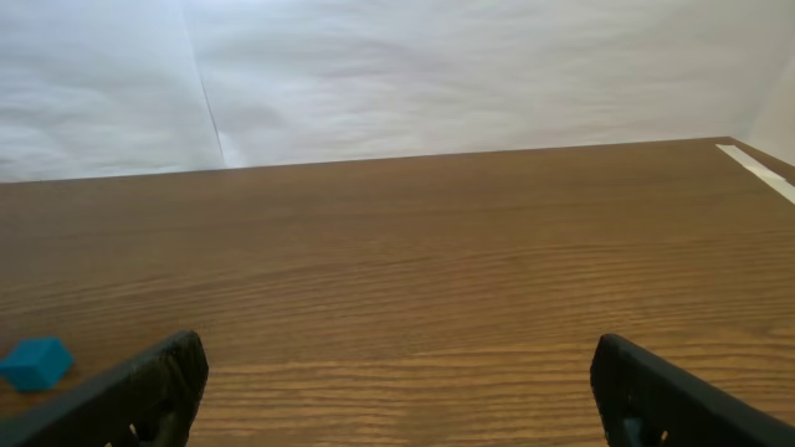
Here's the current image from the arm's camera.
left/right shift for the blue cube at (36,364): 26.1 centimeters to the left
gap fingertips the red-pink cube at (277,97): no red-pink cube visible
